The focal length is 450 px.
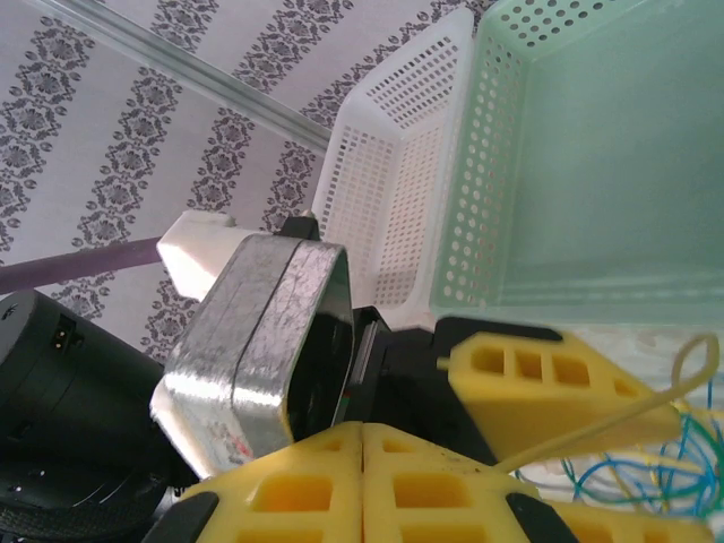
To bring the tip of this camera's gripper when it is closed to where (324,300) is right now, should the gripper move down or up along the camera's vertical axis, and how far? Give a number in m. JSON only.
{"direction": "up", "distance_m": 0.030}

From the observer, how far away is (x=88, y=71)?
26.58 inches

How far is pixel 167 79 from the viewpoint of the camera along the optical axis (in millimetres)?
739

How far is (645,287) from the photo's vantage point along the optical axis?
13.11 inches

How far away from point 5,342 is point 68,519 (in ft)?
0.244

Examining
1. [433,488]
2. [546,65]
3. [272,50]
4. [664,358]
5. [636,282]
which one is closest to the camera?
[433,488]

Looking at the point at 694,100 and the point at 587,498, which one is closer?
the point at 587,498

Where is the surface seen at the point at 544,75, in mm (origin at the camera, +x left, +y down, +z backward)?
(-200, -220, -484)

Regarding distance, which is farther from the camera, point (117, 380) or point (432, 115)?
point (432, 115)

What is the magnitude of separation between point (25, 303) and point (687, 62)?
1.531 ft

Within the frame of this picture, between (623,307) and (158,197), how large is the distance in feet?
2.218

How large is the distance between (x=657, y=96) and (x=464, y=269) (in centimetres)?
21.7

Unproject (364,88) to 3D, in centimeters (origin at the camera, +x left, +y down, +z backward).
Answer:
(-0.4, -26.7, -63.2)

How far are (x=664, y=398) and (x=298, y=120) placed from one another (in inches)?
32.24

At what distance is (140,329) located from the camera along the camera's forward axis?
2.304 feet

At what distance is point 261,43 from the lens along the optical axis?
2.195ft

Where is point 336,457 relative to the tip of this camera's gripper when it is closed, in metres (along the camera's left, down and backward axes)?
(0.005, -0.005, 0.019)

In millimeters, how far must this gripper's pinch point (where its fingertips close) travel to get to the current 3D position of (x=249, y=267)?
45

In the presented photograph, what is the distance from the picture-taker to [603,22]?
1.429ft

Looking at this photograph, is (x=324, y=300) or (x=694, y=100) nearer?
(x=324, y=300)

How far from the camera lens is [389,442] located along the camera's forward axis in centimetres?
8.1

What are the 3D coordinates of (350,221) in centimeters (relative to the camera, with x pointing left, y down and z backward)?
(1.8, -8.0, -64.7)

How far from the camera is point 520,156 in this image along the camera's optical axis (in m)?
0.476

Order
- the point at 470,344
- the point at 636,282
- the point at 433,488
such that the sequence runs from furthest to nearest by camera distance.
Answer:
1. the point at 636,282
2. the point at 470,344
3. the point at 433,488

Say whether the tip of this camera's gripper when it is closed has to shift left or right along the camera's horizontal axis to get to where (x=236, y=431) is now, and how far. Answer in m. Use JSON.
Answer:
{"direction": "left", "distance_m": 0.024}

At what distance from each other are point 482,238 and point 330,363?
370 mm

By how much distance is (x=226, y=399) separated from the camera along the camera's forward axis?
7.5 centimetres
